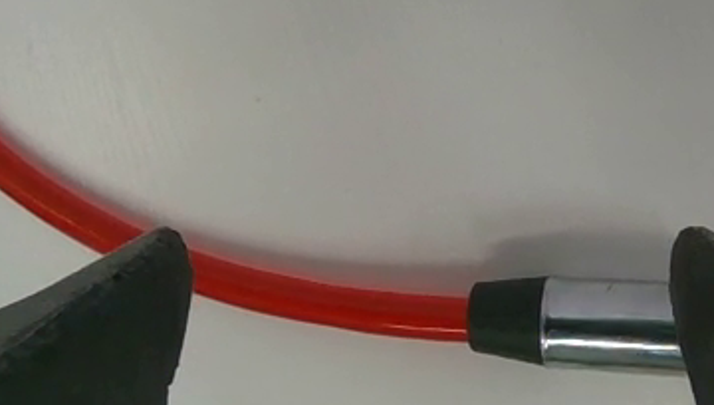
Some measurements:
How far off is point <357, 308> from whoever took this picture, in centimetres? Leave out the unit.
26.1

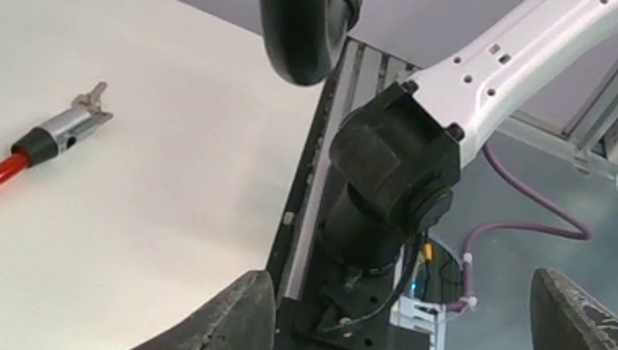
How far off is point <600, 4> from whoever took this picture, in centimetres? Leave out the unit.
46.3

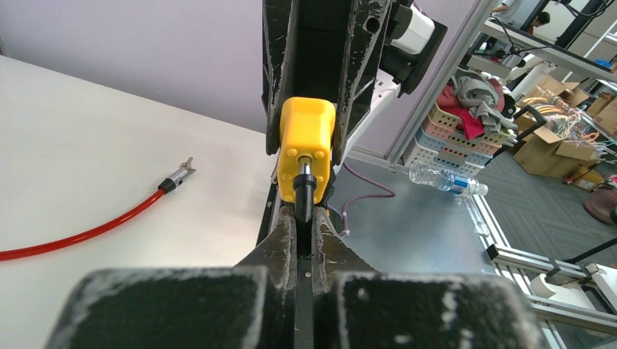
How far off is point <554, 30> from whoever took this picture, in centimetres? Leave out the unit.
411.8

